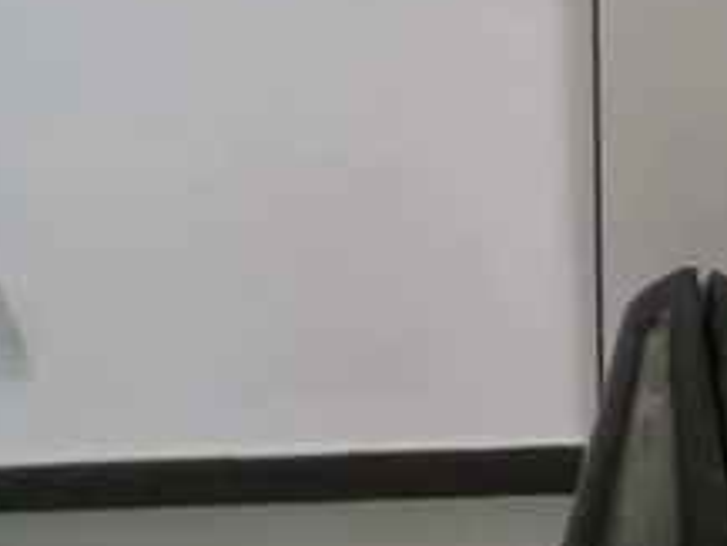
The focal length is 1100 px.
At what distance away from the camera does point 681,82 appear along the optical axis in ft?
1.604

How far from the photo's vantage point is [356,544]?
102.8cm

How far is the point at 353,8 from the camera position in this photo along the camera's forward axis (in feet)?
2.514

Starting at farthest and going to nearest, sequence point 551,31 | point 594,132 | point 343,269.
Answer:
point 343,269
point 551,31
point 594,132

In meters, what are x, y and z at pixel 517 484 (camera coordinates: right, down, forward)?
(0.143, 0.199, 1.028)

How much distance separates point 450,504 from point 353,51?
46.0 cm

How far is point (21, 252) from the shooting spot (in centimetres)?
93.0

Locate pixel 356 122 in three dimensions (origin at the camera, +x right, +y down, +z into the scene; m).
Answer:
(-0.002, -0.107, 0.818)

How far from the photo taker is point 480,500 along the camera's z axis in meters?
1.042

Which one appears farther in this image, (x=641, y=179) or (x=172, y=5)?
(x=172, y=5)

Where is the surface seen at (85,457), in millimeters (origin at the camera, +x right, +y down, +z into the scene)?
(-246, 170, 1070)

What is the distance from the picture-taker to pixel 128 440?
1053 mm

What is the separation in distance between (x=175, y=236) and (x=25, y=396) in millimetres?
237

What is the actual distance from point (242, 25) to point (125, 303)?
27.4 cm

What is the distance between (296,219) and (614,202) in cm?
38.6

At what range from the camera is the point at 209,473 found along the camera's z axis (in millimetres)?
1061

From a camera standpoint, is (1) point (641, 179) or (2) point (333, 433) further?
(2) point (333, 433)

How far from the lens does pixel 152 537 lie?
107.5 centimetres

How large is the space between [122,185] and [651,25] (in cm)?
50.4

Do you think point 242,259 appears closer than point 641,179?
No

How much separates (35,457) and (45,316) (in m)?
0.174

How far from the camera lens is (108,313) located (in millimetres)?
960

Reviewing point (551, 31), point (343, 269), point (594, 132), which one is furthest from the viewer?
point (343, 269)
